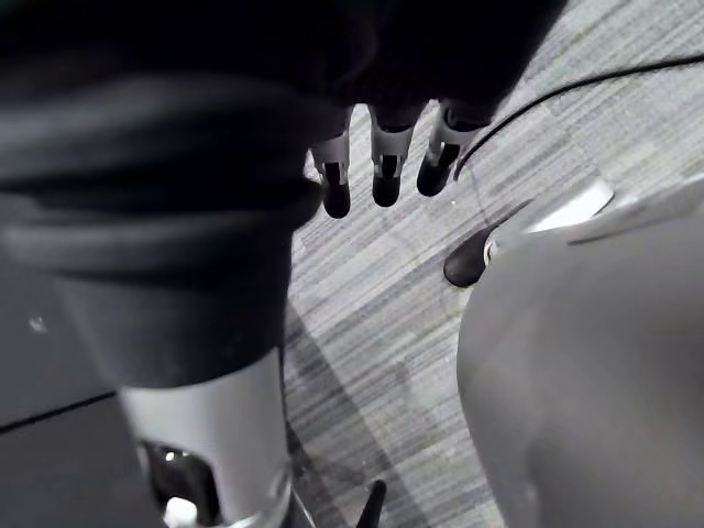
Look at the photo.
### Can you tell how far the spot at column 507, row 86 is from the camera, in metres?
0.081 m.

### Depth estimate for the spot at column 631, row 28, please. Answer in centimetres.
51.1 cm.

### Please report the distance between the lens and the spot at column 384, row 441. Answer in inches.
25.6 in.

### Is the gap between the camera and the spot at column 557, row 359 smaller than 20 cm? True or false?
True.

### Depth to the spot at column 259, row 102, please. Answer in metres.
0.046 m.

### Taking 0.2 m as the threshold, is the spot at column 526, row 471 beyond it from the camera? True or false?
False.

